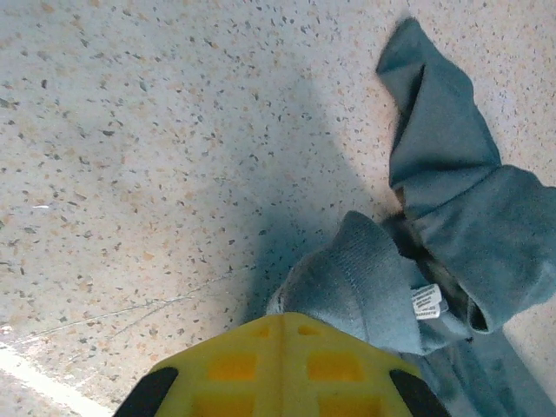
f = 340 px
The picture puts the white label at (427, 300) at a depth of 7 in.
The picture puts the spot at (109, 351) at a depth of 6 in.
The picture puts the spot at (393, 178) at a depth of 9 in.
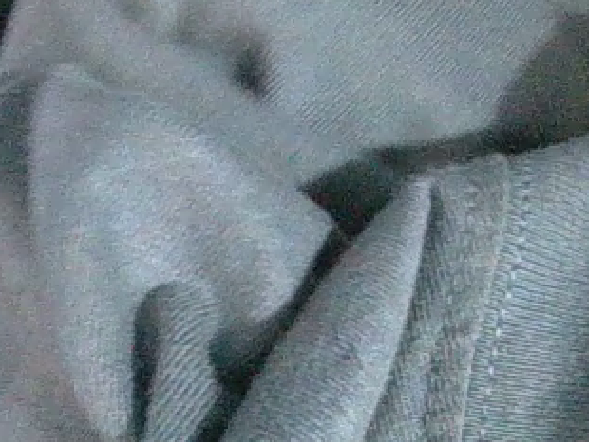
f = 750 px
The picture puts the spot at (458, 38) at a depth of 6 in.
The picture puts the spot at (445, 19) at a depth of 6 in.
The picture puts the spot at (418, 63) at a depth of 6 in.
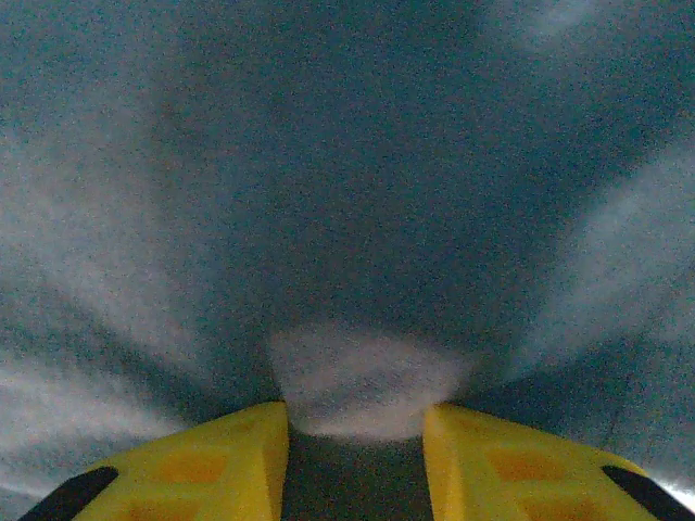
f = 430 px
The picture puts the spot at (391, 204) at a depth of 3 in.
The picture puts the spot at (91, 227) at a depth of 3 in.
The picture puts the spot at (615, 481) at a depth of 2 in.
